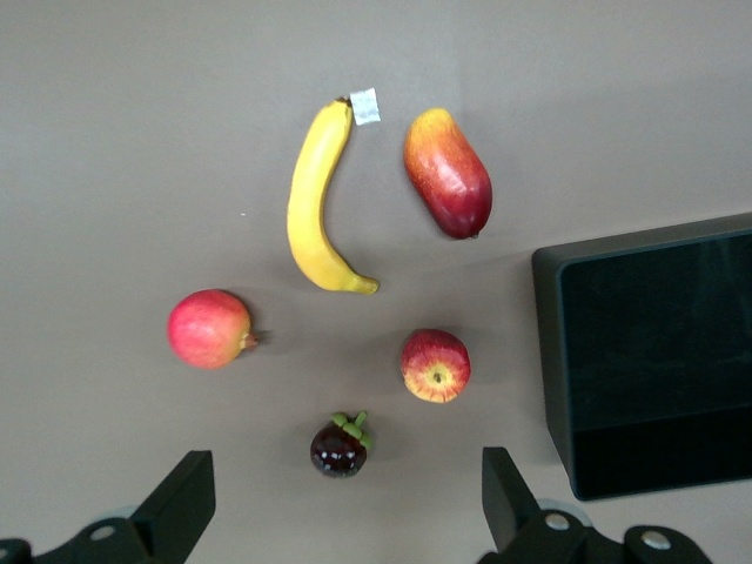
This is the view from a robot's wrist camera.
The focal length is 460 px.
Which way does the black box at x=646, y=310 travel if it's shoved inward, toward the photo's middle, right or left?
left

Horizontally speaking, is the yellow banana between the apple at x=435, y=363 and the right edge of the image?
no

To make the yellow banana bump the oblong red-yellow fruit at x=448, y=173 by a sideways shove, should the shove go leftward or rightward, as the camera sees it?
rightward

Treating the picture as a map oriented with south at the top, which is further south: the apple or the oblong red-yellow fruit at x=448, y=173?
the oblong red-yellow fruit

